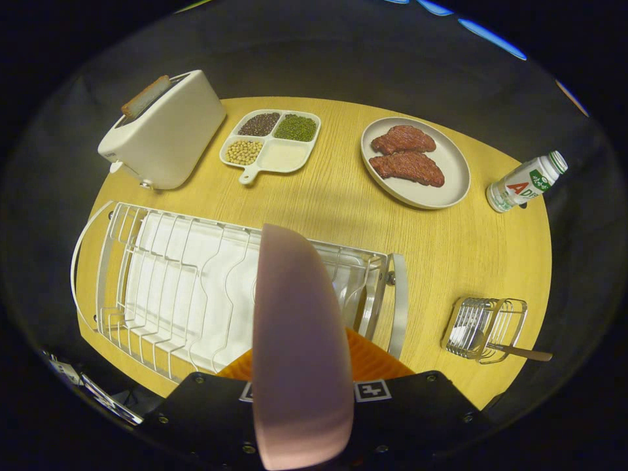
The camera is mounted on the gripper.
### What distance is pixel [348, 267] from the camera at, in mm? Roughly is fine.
Pixel [348, 267] is at a depth of 264 millimeters.

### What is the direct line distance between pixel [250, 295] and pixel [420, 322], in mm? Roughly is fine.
Measured point to point, pixel [250, 295] and pixel [420, 322] are 235 millimeters apart.

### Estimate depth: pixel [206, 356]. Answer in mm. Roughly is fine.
Seen from the camera, pixel [206, 356] lies at a depth of 243 millimeters.

